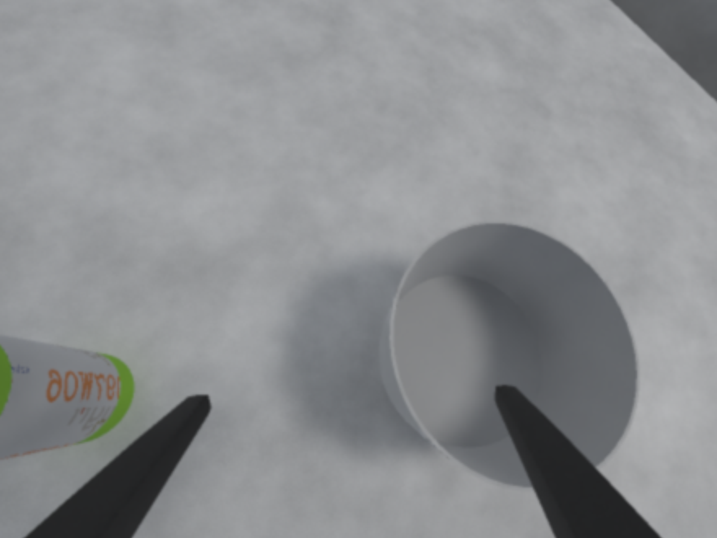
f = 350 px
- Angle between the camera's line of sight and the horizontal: 70 degrees
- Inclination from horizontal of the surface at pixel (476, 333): 0 degrees
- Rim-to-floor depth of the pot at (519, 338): 2.7 in
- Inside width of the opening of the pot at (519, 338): 4.7 in
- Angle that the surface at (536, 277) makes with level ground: 85 degrees
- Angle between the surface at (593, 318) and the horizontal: 85 degrees
